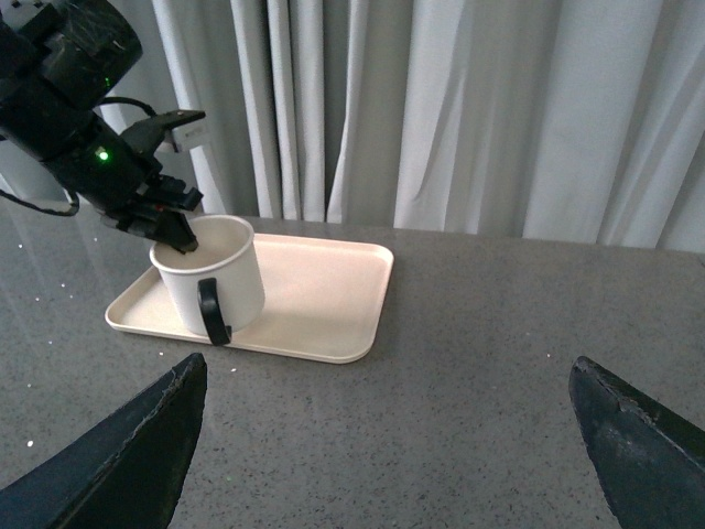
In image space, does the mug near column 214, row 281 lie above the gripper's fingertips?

yes

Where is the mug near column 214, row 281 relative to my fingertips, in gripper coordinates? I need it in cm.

13.4 centimetres to the left, then 13.7 centimetres down, then 26.0 centimetres forward

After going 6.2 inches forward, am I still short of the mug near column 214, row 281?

yes

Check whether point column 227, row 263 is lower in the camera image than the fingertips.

no

